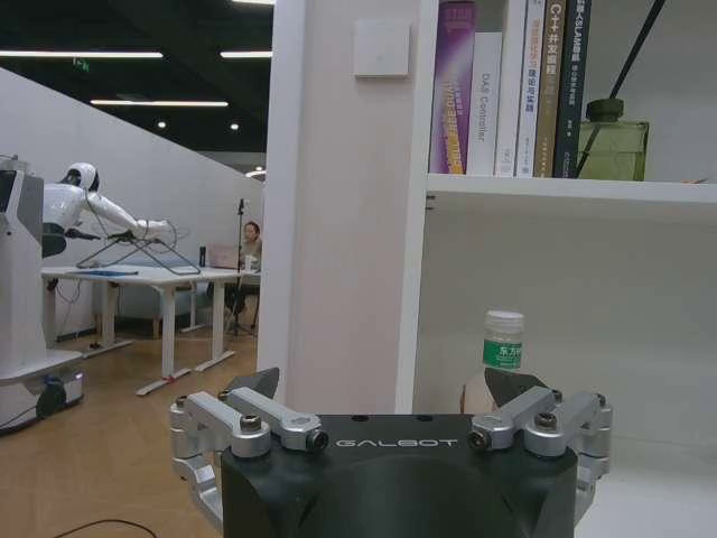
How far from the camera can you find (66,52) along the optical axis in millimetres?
6046

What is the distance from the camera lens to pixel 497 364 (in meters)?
0.467

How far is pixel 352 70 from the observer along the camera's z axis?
70.7 cm

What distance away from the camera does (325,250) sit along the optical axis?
729 mm

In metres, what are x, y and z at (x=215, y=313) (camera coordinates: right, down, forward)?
(-1.174, 0.318, 3.611)

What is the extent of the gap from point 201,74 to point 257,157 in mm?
1326

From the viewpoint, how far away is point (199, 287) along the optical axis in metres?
4.956

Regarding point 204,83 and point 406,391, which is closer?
point 406,391

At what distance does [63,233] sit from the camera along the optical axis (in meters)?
2.484

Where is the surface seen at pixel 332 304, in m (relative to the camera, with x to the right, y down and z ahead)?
(-0.044, 0.049, 0.732)

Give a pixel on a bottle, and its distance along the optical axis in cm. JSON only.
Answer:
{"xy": [503, 342], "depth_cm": 46.5}

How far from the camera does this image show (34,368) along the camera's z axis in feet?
7.434

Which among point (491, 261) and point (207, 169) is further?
point (207, 169)

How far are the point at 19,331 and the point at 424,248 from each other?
237.2 cm

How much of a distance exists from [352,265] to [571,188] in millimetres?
372

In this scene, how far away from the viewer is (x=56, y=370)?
2.398m

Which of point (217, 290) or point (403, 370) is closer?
point (403, 370)

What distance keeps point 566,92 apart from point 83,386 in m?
3.303
